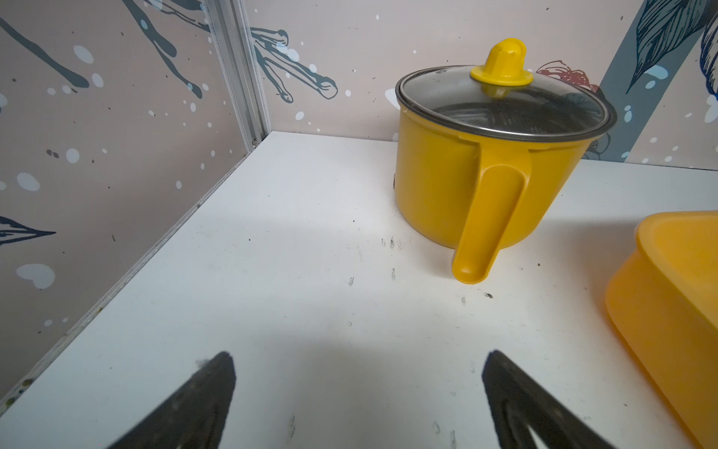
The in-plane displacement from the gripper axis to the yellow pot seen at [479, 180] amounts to 7.5 cm to the right and 3.8 cm up.
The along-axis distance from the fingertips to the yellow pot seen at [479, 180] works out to 8.6 cm.
